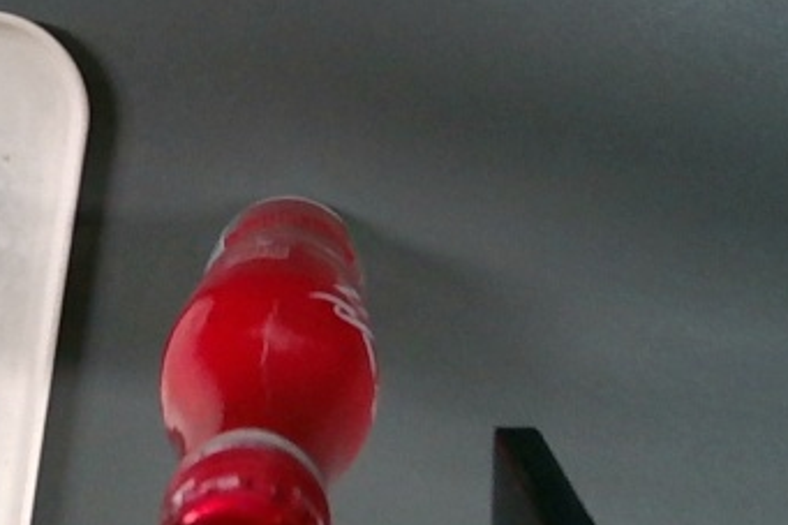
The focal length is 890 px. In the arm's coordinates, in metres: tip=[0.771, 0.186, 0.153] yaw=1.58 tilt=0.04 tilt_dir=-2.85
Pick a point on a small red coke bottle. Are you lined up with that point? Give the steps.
Small red coke bottle: pixel (269, 359)
Spot straight below the gripper: (220, 445)
Gap right in the image ≈ 0.008 m
Gap up in the image ≈ 0.006 m
Image right, in the arm's axes = (cos(yaw), sin(yaw)) = (cos(1.58), sin(1.58)) = (-0.009, 1.000)
Image up, in the arm's axes = (-sin(yaw), cos(yaw)) = (-1.000, -0.009)
Move = gap right · image right + gap up · image up = 0.008 · (-0.009, 1.000) + 0.006 · (-1.000, -0.009) = (-0.006, 0.008) m
Goal = tip + move = (0.771, 0.186) + (-0.006, 0.008) = (0.765, 0.194) m
Distance to move = √((-0.006)² + 0.008²) = 0.010 m
Lined up (within 0.02 m)? 0.010 < 0.02, so yes
